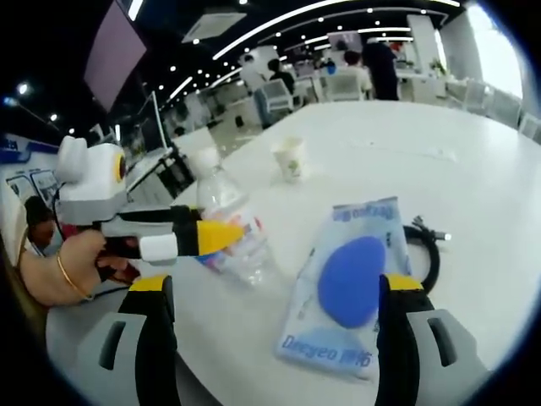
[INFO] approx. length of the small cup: 0.096 m
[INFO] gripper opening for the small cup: 0.058 m
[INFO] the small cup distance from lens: 0.340 m
